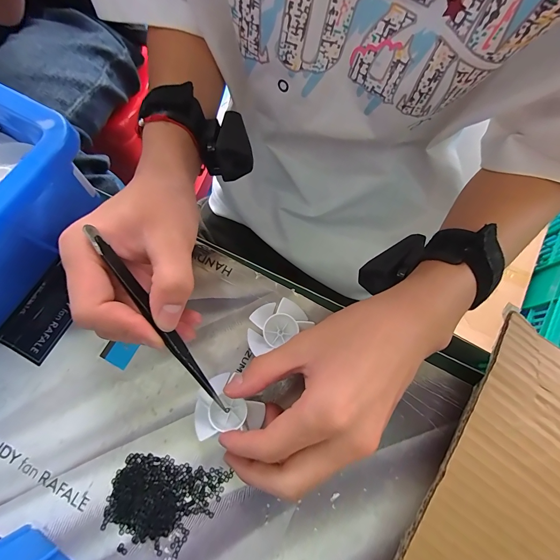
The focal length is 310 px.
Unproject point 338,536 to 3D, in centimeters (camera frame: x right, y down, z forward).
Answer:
(3.7, 16.1, 19.3)

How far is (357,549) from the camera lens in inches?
7.55

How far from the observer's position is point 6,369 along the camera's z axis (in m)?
0.218

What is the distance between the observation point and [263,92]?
27.7 cm

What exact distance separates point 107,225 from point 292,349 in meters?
0.127

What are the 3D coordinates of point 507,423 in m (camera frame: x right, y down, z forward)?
(0.140, 0.088, 0.189)

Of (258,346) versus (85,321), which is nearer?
(85,321)

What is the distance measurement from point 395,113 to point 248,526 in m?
0.317

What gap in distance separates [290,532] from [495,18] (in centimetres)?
33.1

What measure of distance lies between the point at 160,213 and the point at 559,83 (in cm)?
26.5

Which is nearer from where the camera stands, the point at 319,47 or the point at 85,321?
the point at 85,321

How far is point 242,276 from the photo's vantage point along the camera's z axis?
241mm

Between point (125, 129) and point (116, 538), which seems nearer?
point (116, 538)

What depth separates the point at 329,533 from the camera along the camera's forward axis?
194mm

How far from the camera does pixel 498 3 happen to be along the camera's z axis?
173mm

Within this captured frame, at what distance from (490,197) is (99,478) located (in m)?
0.363

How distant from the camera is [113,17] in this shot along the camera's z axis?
28.2 cm

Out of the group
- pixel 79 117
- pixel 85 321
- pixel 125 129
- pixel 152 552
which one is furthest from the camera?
pixel 125 129

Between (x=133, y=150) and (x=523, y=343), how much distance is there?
0.745m

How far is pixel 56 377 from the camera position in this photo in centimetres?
21.6

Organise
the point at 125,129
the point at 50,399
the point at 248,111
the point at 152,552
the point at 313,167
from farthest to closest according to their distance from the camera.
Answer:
the point at 125,129, the point at 313,167, the point at 248,111, the point at 50,399, the point at 152,552

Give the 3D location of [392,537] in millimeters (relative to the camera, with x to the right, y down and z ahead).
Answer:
(71, 163, 194)

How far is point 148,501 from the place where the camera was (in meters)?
0.195
